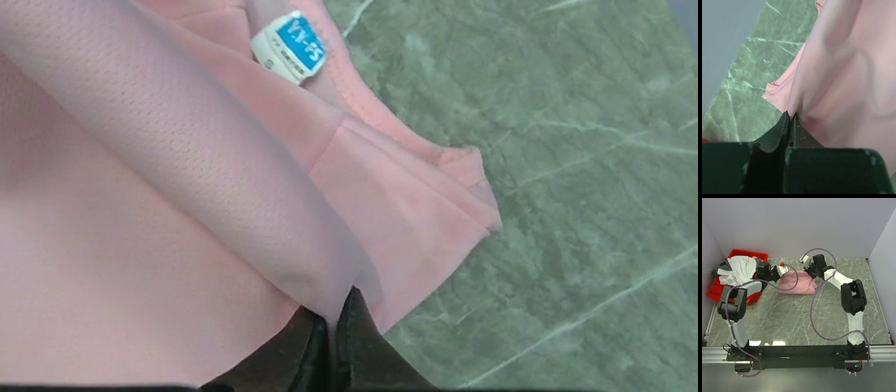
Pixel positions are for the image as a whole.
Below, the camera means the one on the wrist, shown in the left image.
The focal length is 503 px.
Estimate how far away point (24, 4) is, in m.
0.094
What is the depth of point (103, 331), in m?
0.170
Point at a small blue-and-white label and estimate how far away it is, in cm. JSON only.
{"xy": [290, 45], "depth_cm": 18.9}
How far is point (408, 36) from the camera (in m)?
0.221
